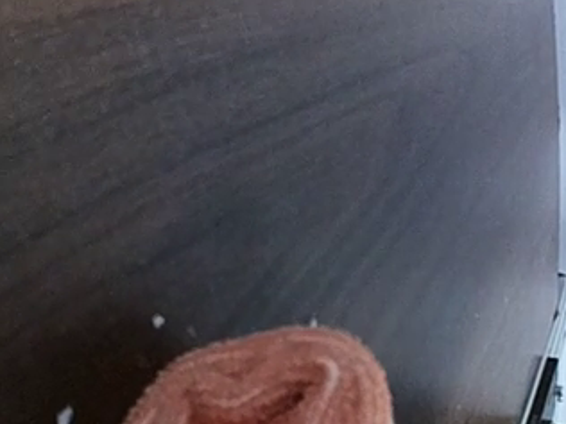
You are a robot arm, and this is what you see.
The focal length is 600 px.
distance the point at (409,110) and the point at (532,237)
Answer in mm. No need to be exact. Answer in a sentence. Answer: The point at (532,237) lies at a distance from the point at (409,110) of about 231 mm.
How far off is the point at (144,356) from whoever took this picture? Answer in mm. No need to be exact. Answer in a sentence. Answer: Along the camera's viewing axis, the point at (144,356) is 87 mm out.
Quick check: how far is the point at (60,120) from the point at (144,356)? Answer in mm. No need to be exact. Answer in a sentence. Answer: The actual distance between the point at (60,120) and the point at (144,356) is close to 37 mm.
